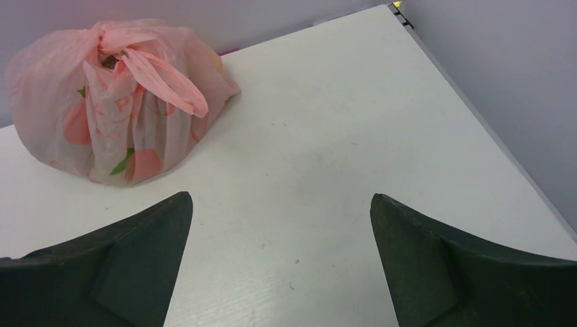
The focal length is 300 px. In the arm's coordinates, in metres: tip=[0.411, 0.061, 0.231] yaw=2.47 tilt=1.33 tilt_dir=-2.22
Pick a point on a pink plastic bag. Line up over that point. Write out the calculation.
Pink plastic bag: pixel (111, 122)
Where the gripper would land: (298, 261)
Offset right in the picture ≈ -0.200 m
Offset up in the picture ≈ 0.134 m
Picture right, in the arm's axes = (cos(yaw), sin(yaw)) = (cos(2.47), sin(2.47)) = (-0.783, 0.622)
Picture up, in the arm's axes = (-sin(yaw), cos(yaw)) = (-0.622, -0.783)
Move = offset right × picture right + offset up × picture up = -0.200 × (-0.783, 0.622) + 0.134 × (-0.622, -0.783) = (0.073, -0.229) m
Target = tip + move = (0.411, 0.061) + (0.073, -0.229) = (0.484, -0.168) m
Distance to move = √(0.073² + (-0.229)²) = 0.240 m
Lined up before moving (within 0.02 m)? 0.240 ≥ 0.02, so no
